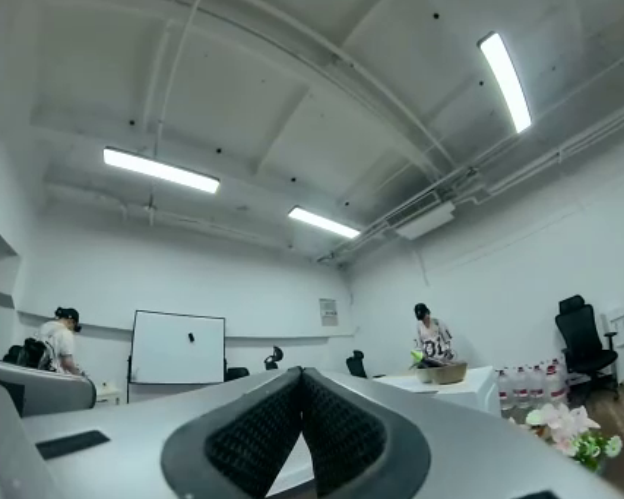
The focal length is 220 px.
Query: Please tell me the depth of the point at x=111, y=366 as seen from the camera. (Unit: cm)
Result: 193.0
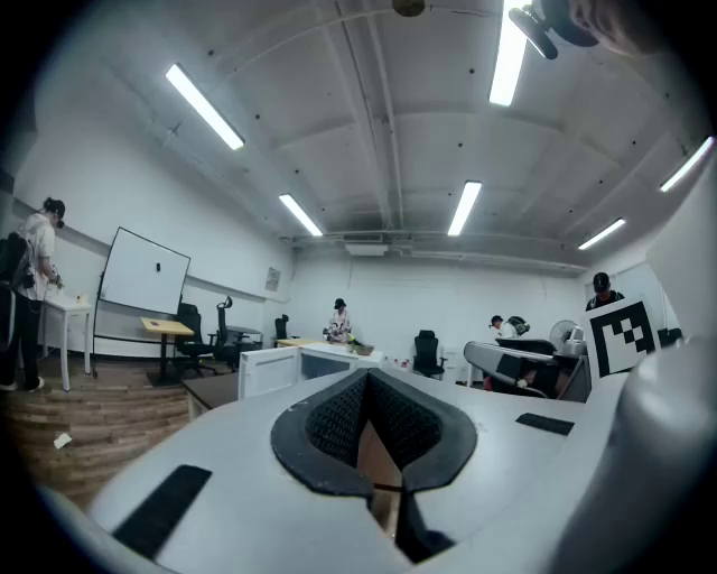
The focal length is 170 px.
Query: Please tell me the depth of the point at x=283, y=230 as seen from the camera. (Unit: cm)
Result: 379.6
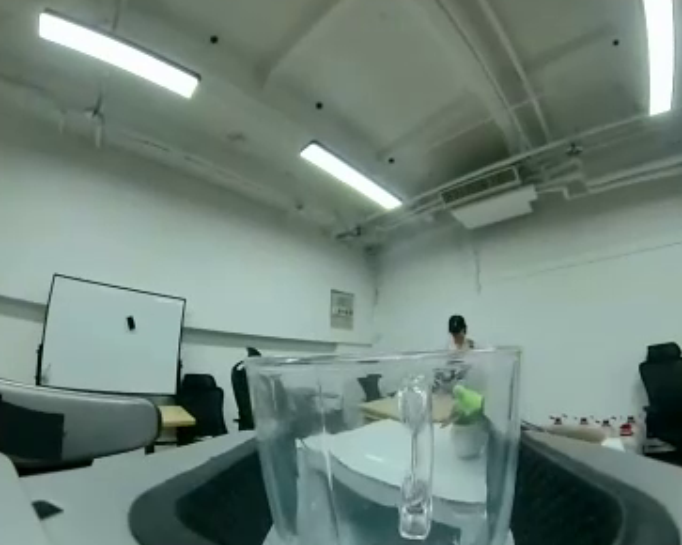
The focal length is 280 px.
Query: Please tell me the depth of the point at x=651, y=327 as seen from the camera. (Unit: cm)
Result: 172.2
